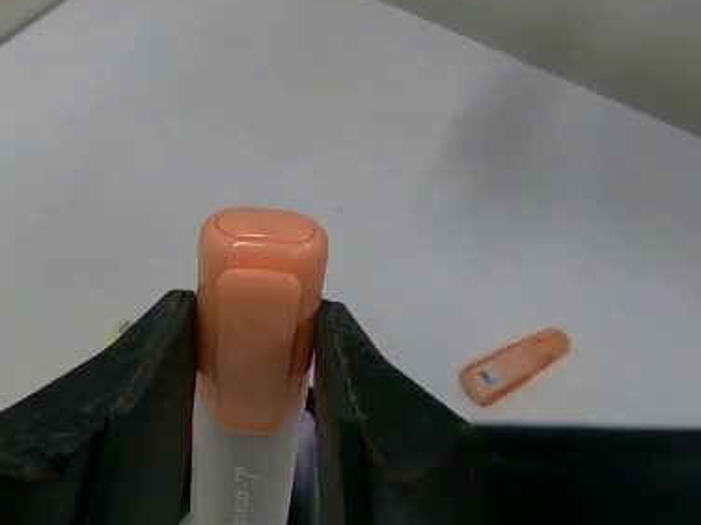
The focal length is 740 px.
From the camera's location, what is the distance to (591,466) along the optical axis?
34 millimetres

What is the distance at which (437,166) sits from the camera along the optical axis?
23.59 inches

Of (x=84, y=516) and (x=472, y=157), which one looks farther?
(x=472, y=157)

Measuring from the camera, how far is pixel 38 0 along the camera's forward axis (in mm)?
610

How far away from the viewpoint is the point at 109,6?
25.50 inches

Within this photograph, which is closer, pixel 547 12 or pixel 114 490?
pixel 114 490

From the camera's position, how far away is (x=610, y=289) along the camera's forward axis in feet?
1.814

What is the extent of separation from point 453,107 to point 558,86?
114 millimetres

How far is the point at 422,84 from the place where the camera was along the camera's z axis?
2.161ft

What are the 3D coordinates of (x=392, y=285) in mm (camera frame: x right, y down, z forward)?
(28, 16, 519)

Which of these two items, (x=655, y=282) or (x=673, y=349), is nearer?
(x=673, y=349)

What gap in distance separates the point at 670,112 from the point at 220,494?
69.8cm

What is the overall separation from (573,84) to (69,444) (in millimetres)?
694

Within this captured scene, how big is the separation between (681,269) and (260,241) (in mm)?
523

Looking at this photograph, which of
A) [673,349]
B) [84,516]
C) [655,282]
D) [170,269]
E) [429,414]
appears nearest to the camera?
[84,516]

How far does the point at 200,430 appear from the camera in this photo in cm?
15.3

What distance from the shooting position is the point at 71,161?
53.3cm

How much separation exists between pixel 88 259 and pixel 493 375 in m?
0.277

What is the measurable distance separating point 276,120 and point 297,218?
0.478m

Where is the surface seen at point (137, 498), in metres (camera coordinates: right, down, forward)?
(-0.025, 0.028, 0.085)

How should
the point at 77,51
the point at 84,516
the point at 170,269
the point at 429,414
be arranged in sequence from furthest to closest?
the point at 77,51 → the point at 170,269 → the point at 429,414 → the point at 84,516

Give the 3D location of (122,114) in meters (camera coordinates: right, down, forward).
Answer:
(-0.184, -0.119, 0.571)

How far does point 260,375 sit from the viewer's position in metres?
0.140
